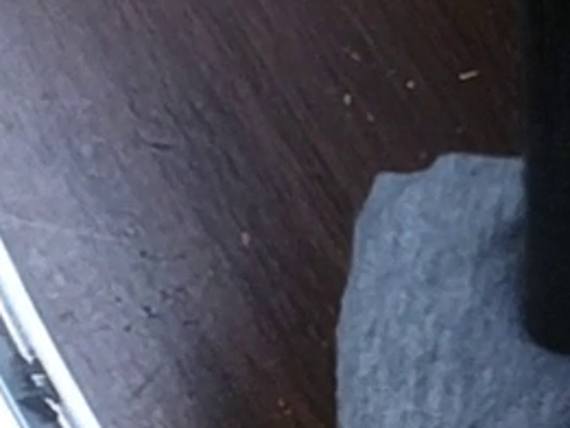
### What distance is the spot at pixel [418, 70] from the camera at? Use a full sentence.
The spot at pixel [418, 70] lies at roughly 4.2 inches from the camera.

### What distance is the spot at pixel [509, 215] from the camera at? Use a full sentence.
The spot at pixel [509, 215] lies at roughly 3.5 inches from the camera.

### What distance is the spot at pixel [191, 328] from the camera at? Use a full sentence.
The spot at pixel [191, 328] lies at roughly 4.2 inches from the camera.

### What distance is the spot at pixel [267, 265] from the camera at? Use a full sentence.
The spot at pixel [267, 265] lies at roughly 4.2 inches from the camera.

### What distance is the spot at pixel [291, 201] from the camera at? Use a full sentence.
The spot at pixel [291, 201] lies at roughly 4.2 inches from the camera.

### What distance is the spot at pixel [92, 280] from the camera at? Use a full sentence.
The spot at pixel [92, 280] lies at roughly 4.2 inches from the camera.

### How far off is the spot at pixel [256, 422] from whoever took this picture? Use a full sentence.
Looking through the camera, the spot at pixel [256, 422] is about 4.1 inches away.

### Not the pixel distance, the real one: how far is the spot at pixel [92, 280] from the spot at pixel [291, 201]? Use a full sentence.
As the crow flies, the spot at pixel [92, 280] to the spot at pixel [291, 201] is 1.2 inches.

